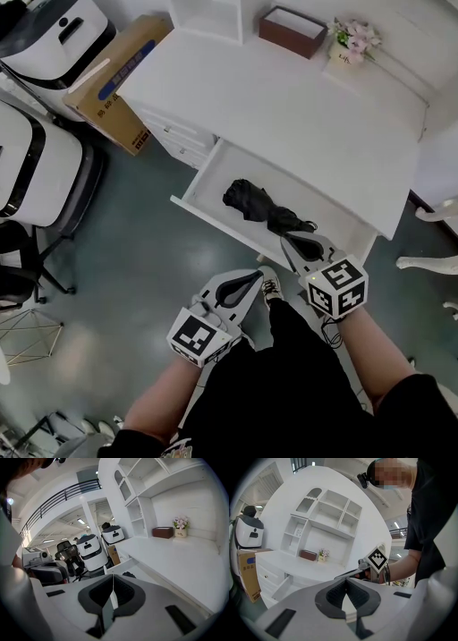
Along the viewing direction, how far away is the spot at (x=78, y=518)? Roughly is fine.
111 in
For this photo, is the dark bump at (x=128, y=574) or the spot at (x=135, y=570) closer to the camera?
the dark bump at (x=128, y=574)
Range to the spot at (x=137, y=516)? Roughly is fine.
31 in
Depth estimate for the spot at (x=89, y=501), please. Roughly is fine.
64 in
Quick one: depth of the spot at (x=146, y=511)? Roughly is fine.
20 in
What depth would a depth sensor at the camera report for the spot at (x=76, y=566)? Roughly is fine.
43 in
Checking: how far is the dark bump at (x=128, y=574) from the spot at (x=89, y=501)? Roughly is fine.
104 in
